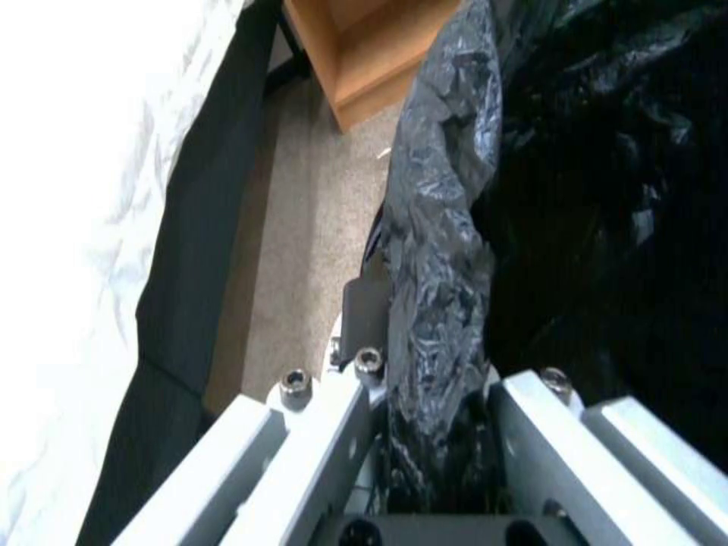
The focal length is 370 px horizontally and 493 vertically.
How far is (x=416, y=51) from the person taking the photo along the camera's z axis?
2.793 ft

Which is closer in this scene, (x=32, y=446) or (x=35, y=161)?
(x=32, y=446)

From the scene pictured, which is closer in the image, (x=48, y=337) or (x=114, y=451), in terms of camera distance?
(x=48, y=337)

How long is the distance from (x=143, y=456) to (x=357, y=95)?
741mm

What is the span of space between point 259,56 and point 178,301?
55.2 cm

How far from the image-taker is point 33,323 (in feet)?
0.783

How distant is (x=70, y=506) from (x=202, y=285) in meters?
0.266

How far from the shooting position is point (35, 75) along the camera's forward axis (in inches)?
11.34

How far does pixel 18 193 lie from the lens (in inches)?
9.86

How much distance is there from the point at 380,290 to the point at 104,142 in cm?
33.2

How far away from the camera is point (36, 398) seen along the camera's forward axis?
236 millimetres

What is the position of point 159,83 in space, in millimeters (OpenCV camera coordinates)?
(-231, -163, 420)

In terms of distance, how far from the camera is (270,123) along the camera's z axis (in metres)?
1.179

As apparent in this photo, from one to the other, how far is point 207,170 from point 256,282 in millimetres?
313

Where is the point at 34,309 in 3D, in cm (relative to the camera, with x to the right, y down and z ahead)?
(-21.4, 1.7, 24.1)

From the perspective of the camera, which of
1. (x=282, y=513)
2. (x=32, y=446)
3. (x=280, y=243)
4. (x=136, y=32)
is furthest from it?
(x=280, y=243)

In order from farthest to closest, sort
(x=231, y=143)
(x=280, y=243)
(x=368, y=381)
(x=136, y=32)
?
(x=280, y=243)
(x=231, y=143)
(x=136, y=32)
(x=368, y=381)

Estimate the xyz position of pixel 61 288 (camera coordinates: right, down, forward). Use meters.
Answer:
(-0.211, 0.008, 0.259)

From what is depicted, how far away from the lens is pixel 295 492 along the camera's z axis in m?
0.066

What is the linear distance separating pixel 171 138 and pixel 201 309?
16.4 cm

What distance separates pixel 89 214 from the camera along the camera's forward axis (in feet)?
0.968

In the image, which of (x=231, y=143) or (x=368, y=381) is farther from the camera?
(x=231, y=143)

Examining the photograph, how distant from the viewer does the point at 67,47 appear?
32.0 cm
